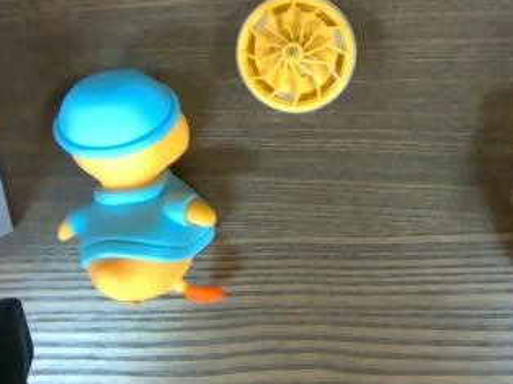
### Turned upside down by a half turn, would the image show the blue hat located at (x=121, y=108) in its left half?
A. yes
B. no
B. no

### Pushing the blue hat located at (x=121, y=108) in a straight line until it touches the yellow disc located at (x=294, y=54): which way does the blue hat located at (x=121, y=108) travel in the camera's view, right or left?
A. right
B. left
A. right

